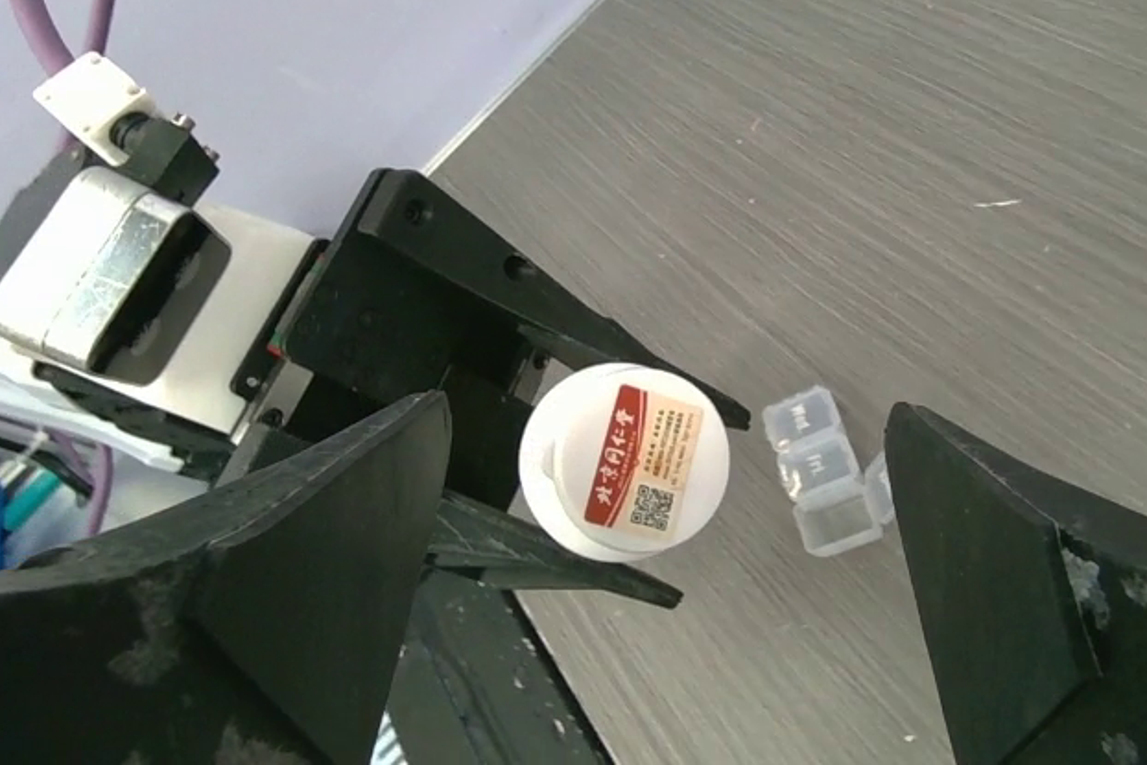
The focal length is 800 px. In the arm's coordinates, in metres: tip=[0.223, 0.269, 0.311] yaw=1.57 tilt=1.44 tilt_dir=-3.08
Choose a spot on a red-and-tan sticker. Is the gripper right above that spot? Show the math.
Red-and-tan sticker: pixel (624, 461)
Going straight down, the gripper lands at: (722, 471)
Offset right in the picture ≈ -0.017 m
Offset up in the picture ≈ 0.000 m
Picture right, in the arm's axes = (cos(yaw), sin(yaw)) = (cos(1.57), sin(1.57)) = (0.001, 1.000)
Picture up, in the arm's axes = (-sin(yaw), cos(yaw)) = (-1.000, 0.001)
Move = offset right × picture right + offset up × picture up = -0.017 × (0.001, 1.000) + 0.000 × (-1.000, 0.001) = (0.000, -0.017) m
New position = tip + move = (0.223, 0.269) + (0.000, -0.017) = (0.223, 0.252) m
Distance to move = √(0.000² + (-0.017)²) = 0.017 m
Lined up (within 0.02 m)? 0.017 < 0.02, so yes
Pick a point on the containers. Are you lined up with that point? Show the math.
Containers: pixel (821, 474)
Going straight down, the gripper lands at: (722, 471)
Offset right in the picture ≈ -0.038 m (measured in the arm's xy plane; from this camera angle, the point appears right of the landing spot)
Offset up in the picture ≈ 0.087 m
Picture right, in the arm's axes = (cos(yaw), sin(yaw)) = (cos(1.57), sin(1.57)) = (0.001, 1.000)
Picture up, in the arm's axes = (-sin(yaw), cos(yaw)) = (-1.000, 0.001)
Move = offset right × picture right + offset up × picture up = -0.038 × (0.001, 1.000) + 0.087 × (-1.000, 0.001) = (-0.087, -0.038) m
New position = tip + move = (0.223, 0.269) + (-0.087, -0.038) = (0.136, 0.231) m
Distance to move = √((-0.087)² + (-0.038)²) = 0.095 m
Lined up (within 0.02 m)? 0.095 ≥ 0.02, so no
